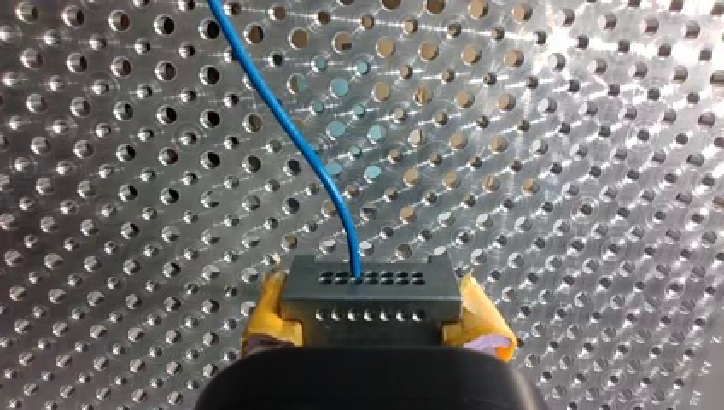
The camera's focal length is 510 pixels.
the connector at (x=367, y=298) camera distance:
128 mm.
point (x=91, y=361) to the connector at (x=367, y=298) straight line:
228 mm.
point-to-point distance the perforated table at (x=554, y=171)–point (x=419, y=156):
70 mm.
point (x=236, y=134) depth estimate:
250 mm.
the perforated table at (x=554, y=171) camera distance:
262 mm.
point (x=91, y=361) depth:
287 mm.
